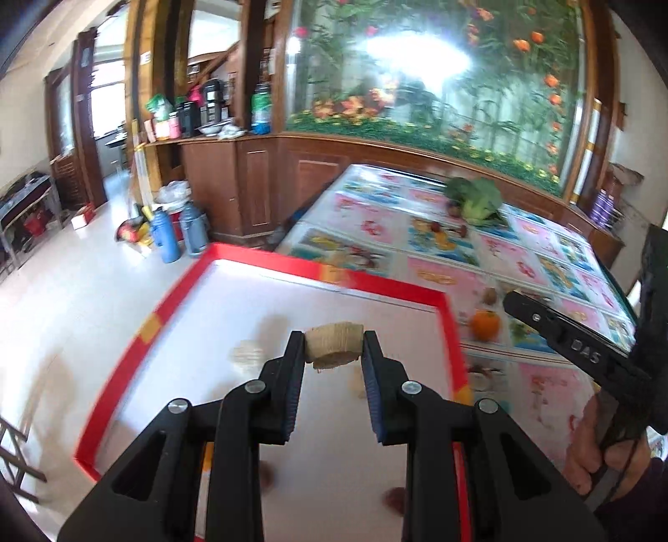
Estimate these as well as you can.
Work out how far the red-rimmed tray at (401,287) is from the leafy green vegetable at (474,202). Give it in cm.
31.6 cm
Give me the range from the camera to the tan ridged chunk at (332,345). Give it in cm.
10.4 cm
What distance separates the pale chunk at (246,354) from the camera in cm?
16.4 cm
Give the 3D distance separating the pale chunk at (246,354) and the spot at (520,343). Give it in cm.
29.1 cm
